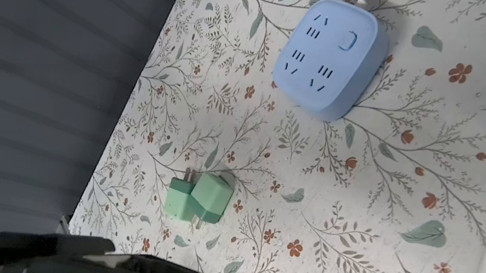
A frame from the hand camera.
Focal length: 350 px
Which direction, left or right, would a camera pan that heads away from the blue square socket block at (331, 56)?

left

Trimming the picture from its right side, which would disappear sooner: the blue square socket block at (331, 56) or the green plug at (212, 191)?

the blue square socket block

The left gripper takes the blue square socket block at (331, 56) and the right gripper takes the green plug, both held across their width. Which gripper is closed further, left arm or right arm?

right arm

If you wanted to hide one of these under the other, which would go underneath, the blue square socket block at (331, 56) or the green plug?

the green plug

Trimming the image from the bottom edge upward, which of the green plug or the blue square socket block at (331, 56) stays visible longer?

the blue square socket block

